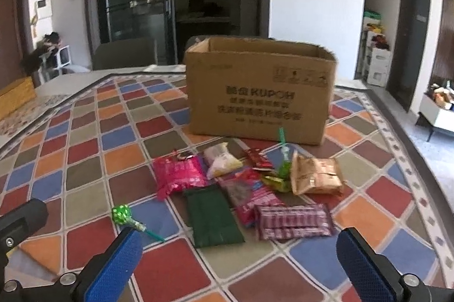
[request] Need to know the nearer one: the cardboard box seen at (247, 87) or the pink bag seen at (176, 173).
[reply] pink bag
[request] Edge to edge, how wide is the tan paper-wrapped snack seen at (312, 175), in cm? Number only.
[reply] 4.3
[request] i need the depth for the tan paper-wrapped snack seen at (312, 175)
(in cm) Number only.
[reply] 28.1
